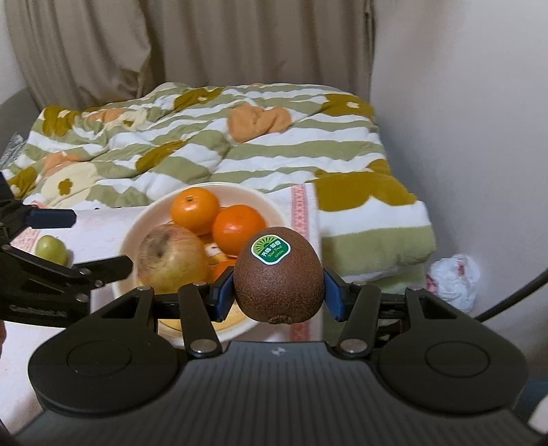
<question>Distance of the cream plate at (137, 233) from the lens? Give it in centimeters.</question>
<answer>27.6 centimeters.</answer>
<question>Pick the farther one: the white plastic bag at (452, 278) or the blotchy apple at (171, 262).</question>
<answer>The white plastic bag.</answer>
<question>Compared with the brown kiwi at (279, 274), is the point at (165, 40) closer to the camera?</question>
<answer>No.</answer>
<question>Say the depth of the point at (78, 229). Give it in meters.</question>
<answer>0.315 meters.</answer>
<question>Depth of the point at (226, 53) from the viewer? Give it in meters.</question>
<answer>1.133 meters.</answer>
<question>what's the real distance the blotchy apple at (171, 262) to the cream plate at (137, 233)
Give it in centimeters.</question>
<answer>10.8 centimeters.</answer>
